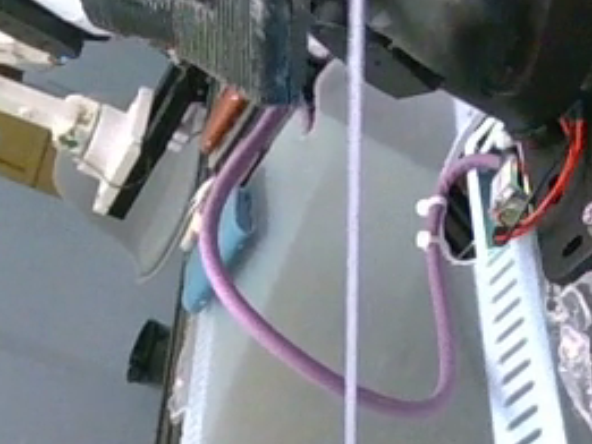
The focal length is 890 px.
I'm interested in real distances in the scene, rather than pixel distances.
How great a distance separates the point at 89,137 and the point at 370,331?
959mm

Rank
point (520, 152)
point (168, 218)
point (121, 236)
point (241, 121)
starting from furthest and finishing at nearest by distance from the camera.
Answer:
point (121, 236)
point (168, 218)
point (241, 121)
point (520, 152)

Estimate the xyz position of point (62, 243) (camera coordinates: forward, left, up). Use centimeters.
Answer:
(349.9, 90.5, -9.1)

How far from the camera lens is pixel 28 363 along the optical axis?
10.771 ft

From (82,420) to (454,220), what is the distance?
9.941 ft

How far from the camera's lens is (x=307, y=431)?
1.680ft

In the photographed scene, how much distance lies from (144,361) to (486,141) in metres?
3.018

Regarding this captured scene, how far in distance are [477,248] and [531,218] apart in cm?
5.9

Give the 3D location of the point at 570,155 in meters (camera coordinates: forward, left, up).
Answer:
(0.359, -0.111, 0.027)

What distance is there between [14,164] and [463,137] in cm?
331.2

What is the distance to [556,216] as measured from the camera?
360 mm

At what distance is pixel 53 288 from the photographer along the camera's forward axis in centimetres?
342.1

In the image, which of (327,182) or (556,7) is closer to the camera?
(556,7)

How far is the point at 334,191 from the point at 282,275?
0.078 metres

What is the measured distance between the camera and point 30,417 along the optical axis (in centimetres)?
320.6

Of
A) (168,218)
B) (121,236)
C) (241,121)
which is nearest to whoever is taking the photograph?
(241,121)

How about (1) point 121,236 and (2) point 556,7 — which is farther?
(1) point 121,236

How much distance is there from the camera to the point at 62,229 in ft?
11.546

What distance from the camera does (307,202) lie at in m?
0.669

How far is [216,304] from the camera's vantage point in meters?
0.782

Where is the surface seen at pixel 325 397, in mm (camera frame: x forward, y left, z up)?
(511, -17, -103)

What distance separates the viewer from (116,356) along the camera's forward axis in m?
3.394

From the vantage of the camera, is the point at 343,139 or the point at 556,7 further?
the point at 343,139
